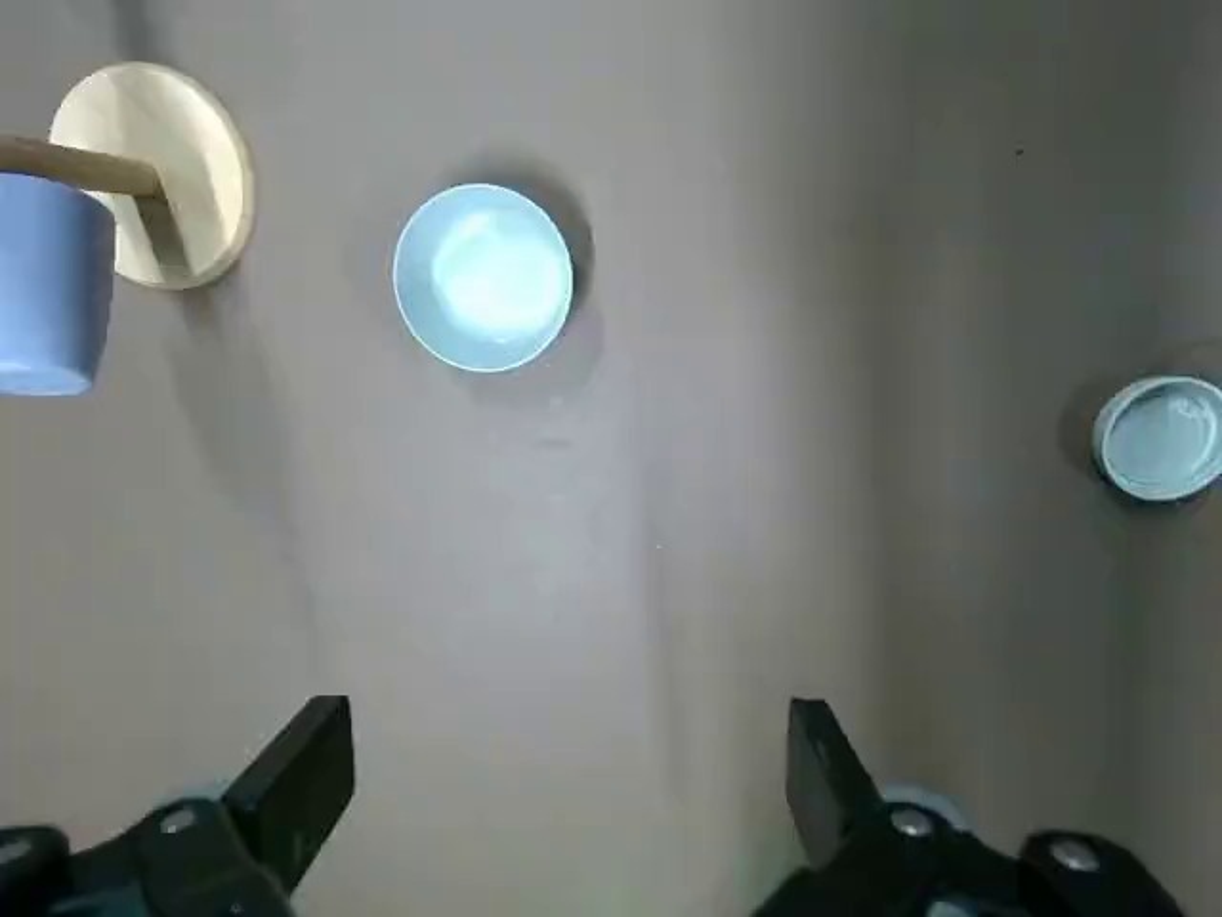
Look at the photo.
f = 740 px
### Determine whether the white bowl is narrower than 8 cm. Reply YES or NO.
NO

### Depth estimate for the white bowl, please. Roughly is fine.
around 52 cm

